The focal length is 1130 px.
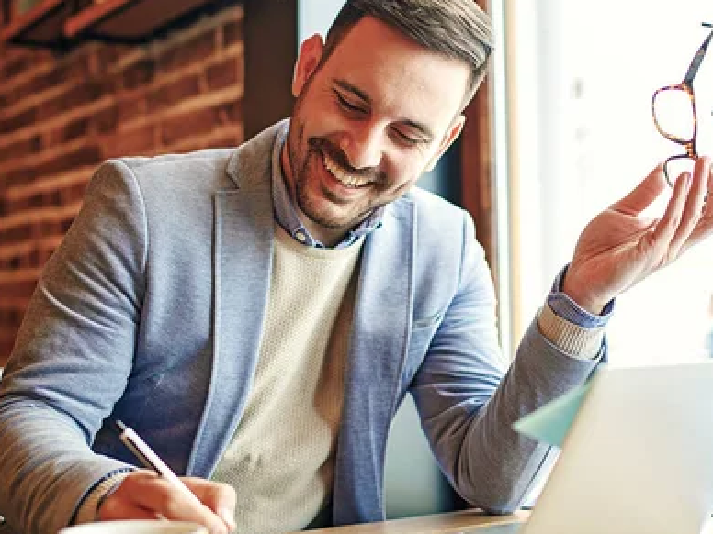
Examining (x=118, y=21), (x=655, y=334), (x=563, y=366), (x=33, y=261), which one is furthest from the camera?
(x=33, y=261)

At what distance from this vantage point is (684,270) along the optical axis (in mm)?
1904

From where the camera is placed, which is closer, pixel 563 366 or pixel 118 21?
pixel 563 366

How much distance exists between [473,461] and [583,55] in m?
0.93

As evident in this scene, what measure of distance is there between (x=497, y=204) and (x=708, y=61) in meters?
0.45

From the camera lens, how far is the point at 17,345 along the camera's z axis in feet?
4.24

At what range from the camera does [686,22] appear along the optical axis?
6.22 ft

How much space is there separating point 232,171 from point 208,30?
1048 mm

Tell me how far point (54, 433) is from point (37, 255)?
2.38m

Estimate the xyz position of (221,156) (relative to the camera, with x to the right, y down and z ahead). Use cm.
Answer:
(-18, -15, 154)

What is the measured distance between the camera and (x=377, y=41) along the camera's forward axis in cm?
138

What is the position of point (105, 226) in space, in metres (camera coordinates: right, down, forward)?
(-0.30, -0.05, 1.36)

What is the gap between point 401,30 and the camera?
137 centimetres

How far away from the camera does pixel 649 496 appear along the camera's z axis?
3.25ft

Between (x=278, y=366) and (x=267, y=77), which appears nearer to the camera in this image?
(x=278, y=366)

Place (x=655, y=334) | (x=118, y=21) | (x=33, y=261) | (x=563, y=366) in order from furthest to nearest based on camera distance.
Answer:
1. (x=33, y=261)
2. (x=118, y=21)
3. (x=655, y=334)
4. (x=563, y=366)

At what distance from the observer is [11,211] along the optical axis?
3.68 metres

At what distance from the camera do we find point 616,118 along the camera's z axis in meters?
2.01

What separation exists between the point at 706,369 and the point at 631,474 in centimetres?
11

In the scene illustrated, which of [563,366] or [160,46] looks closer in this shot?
[563,366]

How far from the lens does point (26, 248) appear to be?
3531 millimetres

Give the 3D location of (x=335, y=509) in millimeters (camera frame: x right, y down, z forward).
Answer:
(-28, 325, 1513)

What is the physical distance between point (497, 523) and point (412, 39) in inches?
23.3
